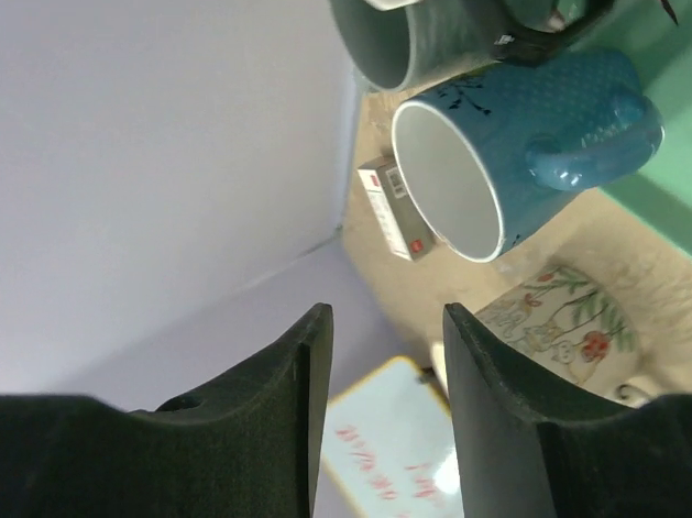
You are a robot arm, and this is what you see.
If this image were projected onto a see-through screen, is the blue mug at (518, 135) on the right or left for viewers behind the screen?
Left.
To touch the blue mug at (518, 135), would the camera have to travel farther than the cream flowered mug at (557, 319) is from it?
No.
